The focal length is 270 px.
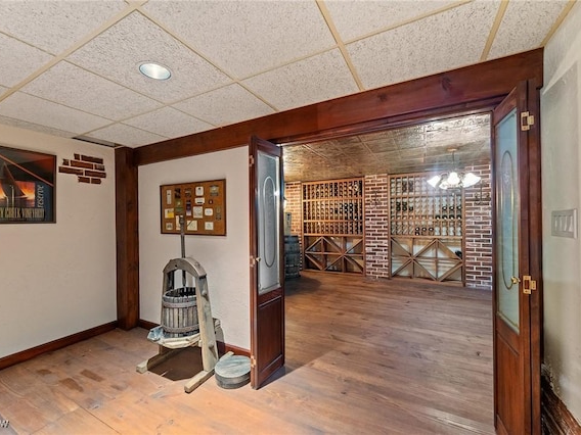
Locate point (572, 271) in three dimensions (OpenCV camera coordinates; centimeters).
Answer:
(129, 25, 130)

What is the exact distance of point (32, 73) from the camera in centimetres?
160

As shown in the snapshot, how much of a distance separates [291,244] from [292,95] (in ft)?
15.6

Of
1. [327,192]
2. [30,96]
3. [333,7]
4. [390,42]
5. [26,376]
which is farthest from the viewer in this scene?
[327,192]

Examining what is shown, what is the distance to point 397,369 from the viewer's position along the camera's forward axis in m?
2.57

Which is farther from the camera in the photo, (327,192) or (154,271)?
(327,192)

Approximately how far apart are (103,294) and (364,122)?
3601 millimetres

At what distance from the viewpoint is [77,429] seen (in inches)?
69.0

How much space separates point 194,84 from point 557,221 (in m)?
2.23

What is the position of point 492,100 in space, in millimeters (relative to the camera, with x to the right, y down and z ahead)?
(1267, -739, 1759)

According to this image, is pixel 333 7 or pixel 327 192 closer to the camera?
pixel 333 7

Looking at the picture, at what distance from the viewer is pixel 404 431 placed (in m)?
1.81

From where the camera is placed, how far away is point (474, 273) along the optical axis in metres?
5.50

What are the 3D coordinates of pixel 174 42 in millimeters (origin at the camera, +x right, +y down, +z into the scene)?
(-607, -914, 1381)

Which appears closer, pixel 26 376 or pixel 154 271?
pixel 26 376

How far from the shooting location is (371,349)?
9.67ft

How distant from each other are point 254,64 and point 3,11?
1.14 meters

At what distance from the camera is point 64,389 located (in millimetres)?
2170

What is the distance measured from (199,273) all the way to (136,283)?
1552 mm

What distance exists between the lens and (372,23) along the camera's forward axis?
4.33 feet

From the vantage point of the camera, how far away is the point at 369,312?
410 cm

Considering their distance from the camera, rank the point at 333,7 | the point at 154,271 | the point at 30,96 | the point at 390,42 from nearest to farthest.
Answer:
1. the point at 333,7
2. the point at 390,42
3. the point at 30,96
4. the point at 154,271

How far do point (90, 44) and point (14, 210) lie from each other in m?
2.22
